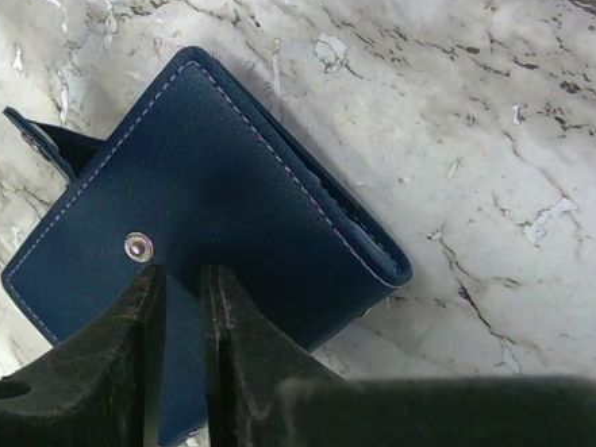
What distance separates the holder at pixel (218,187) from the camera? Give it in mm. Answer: 140 millimetres
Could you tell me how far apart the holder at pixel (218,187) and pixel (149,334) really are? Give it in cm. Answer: 4.6 centimetres
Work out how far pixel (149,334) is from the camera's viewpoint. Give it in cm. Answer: 10.5 centimetres
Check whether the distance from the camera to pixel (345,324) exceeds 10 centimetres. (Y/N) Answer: Y
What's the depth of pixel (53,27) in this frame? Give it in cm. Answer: 17.0 centimetres
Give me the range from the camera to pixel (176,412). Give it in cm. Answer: 16.9 centimetres
